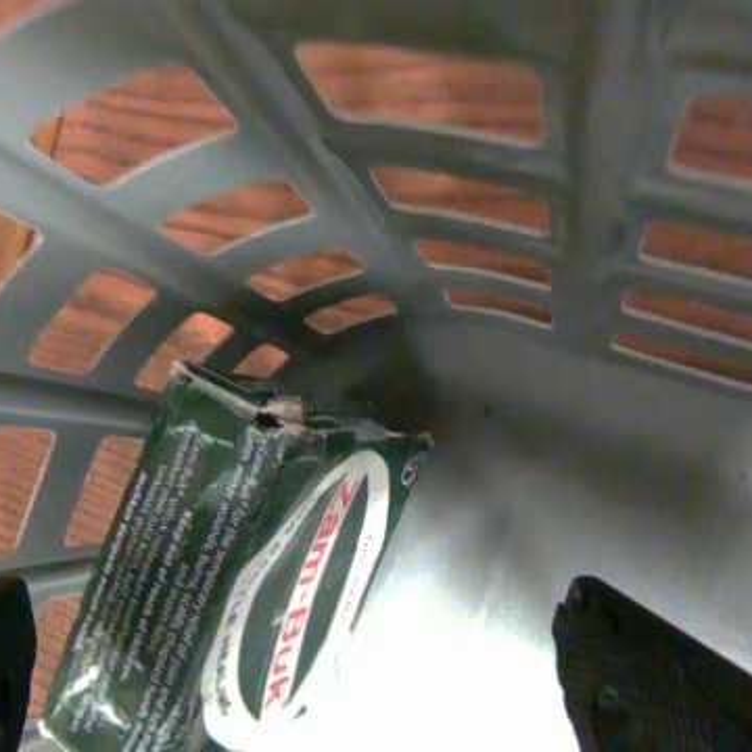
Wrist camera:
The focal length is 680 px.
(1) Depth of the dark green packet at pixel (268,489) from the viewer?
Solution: Approx. 10 cm
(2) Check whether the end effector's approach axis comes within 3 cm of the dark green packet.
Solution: Yes
